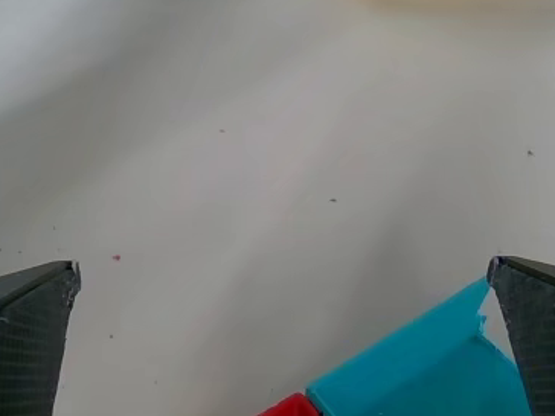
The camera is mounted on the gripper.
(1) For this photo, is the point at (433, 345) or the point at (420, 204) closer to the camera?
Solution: point at (433, 345)
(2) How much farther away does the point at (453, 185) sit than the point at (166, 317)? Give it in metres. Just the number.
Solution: 0.047
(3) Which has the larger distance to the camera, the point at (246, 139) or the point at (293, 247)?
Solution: point at (246, 139)
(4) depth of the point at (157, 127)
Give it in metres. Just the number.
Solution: 0.295
